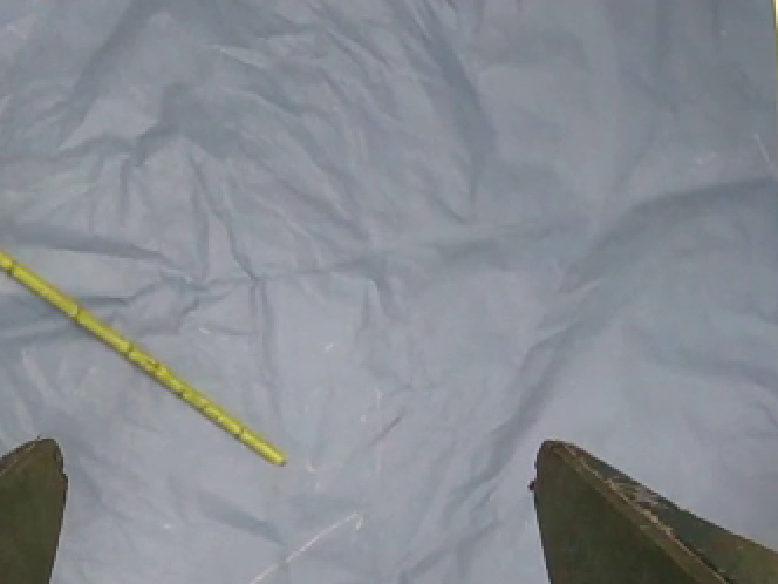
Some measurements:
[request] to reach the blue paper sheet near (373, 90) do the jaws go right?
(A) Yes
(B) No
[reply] A
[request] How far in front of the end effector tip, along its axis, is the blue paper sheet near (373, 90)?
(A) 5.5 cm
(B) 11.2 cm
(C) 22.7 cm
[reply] C
